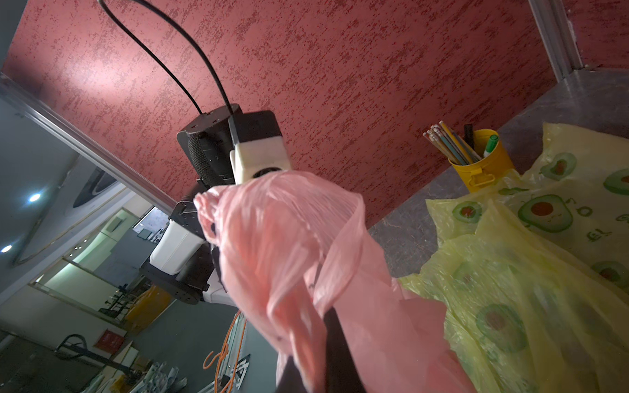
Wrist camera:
depth reading for the surface at column 523, row 146 (centimeters) = 51.4
viewer distance to the surface at column 104, row 89 (centimeters) = 57.0
spatial distance the surface at column 79, row 78 to the surface at column 269, row 362 (centimeters) = 84.4
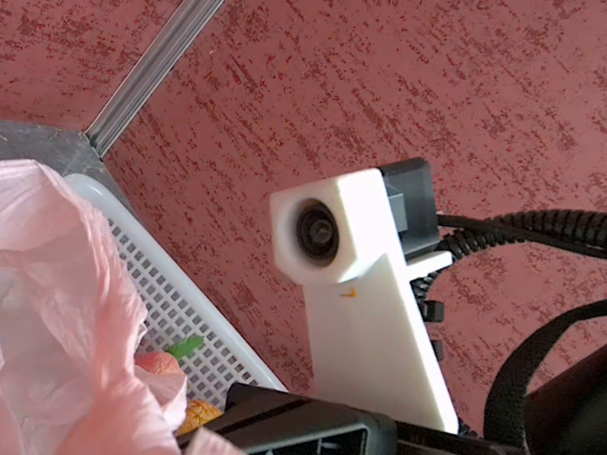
depth reading for the surface at column 145, row 89 (centimeters) = 79.1
viewer distance to the surface at column 168, row 133 (centimeters) = 80.2
spatial distance the surface at column 418, row 360 to the surface at column 3, row 2 (centimeters) = 53.3
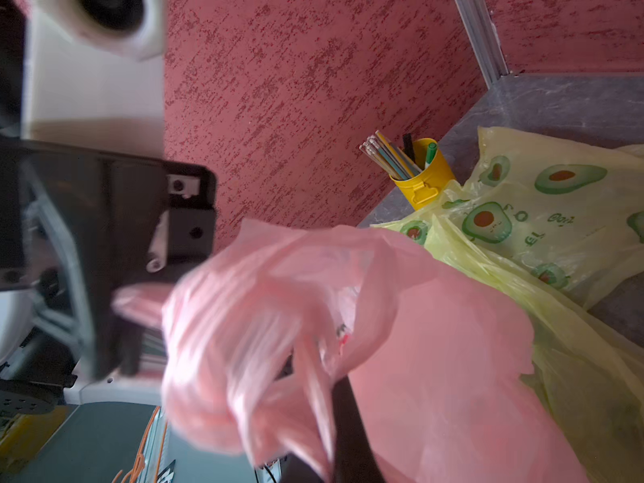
depth reading for the surface at column 314, row 371 (centimeters) = 7.4
viewer distance to the surface at column 72, row 380 (centimeters) = 33.5
spatial distance the surface at column 71, row 15 to the surface at column 102, row 96 (centimeters) = 2.4
